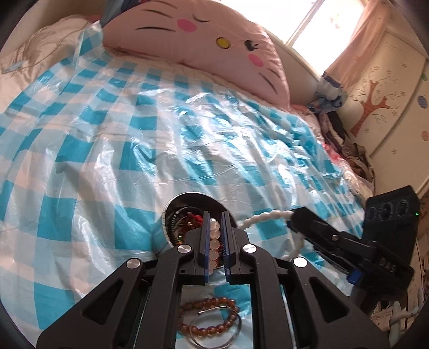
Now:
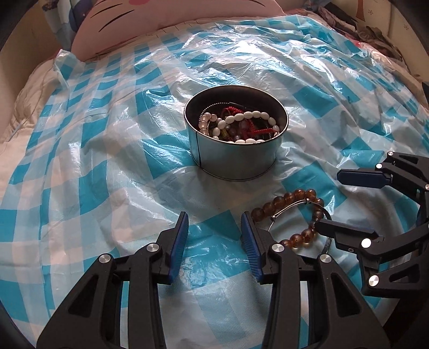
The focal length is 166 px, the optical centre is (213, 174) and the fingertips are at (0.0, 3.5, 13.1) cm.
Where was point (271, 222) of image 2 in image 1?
[197, 315]
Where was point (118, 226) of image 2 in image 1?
[77, 275]
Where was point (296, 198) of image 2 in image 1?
[220, 302]
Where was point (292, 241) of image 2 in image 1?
[209, 330]
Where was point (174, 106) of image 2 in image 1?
[153, 180]
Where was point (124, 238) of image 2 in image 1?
[82, 289]
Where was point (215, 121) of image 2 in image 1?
[182, 224]
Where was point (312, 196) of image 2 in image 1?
[232, 304]
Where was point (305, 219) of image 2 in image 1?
[222, 316]
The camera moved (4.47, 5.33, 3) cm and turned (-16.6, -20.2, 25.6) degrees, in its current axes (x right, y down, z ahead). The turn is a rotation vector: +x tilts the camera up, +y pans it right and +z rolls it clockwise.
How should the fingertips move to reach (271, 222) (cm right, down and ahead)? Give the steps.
Match in image 1: (197, 315)
Lens distortion: too large to triangulate
Depth ≈ 12.9 cm
Right of the camera ≈ 4.9 cm
Down from the camera ≈ 4.0 cm
Offset = (right, down, depth) - fingertips = (4.9, 4.0, 12.9) - (0.0, 3.5, 13.1) = (4.9, 0.5, -0.2) cm
Between the fingers? maybe
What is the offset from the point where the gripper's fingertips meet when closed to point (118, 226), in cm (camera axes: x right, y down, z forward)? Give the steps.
Match in image 1: (77, 275)
Lens distortion: too large to triangulate
Depth ≈ 12.7 cm
Right of the camera ≈ -8.6 cm
Down from the camera ≈ 4.6 cm
Offset = (right, down, depth) - fingertips = (-8.6, 4.6, 12.7) - (0.0, 3.5, 13.1) = (-8.6, 1.1, -0.4) cm
Between the fingers? no
